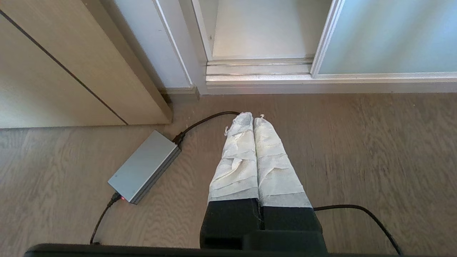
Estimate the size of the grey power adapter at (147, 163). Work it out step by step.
Physical span ≈ 20.5 cm
Opposite edges: (120, 194), (168, 140)
Span in pixels = √((168 − 120)² + (194 − 140)²) = 72 px
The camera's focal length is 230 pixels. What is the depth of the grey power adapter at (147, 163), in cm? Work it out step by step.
Depth = focal length × physical span / span in pixels = 230 × 20.5 / 72 = 65.5 cm
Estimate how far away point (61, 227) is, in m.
0.694
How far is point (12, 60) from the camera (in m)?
0.500
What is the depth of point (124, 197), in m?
0.654
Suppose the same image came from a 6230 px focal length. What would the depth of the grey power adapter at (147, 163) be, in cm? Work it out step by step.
Depth = focal length × physical span / span in pixels = 6230 × 20.5 / 72 = 1773.8 cm
